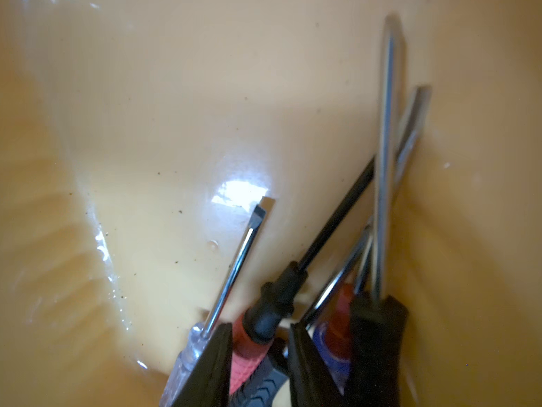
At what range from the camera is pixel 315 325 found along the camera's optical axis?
0.334 feet

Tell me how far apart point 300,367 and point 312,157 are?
0.204 ft

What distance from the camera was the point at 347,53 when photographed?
0.227 feet

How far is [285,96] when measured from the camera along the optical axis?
0.076 metres

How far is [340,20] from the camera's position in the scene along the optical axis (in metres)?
0.067

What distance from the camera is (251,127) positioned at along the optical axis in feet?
0.265

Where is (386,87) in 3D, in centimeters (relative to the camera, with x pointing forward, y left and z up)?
(7.0, -3.3, 3.1)

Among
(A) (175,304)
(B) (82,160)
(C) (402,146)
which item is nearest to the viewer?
(C) (402,146)

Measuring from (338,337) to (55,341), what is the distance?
12.8cm

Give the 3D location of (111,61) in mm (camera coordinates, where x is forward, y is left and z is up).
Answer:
(82, 59, 49)

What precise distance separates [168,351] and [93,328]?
0.134 ft

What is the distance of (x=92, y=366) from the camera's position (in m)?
0.112

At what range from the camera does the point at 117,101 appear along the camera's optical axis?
0.283 ft

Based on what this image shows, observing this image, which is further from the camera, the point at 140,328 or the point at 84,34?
the point at 140,328

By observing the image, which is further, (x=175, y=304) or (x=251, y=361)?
(x=175, y=304)

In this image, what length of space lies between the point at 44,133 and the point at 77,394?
0.116 metres

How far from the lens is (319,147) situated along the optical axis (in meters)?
0.081
